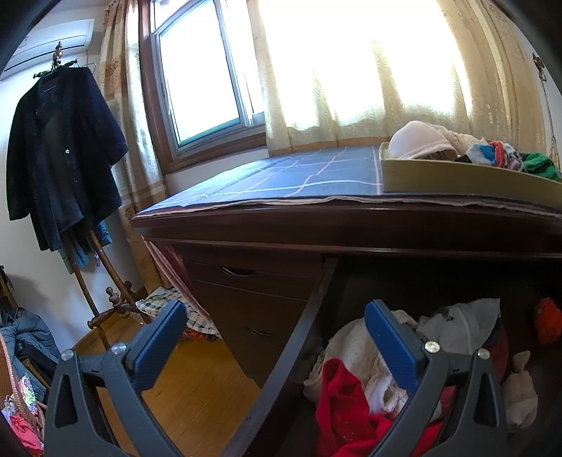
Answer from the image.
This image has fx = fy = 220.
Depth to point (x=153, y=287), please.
It's about 128.9 centimetres away.
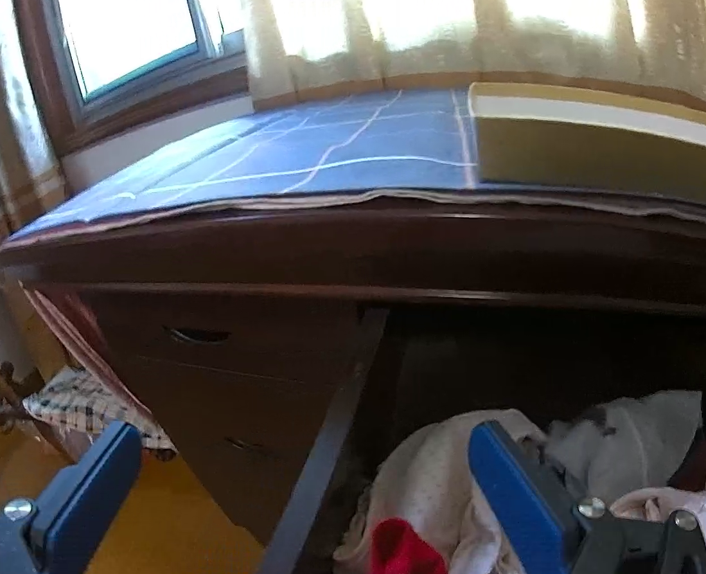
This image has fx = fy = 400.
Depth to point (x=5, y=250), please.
It's about 28.0 centimetres away.
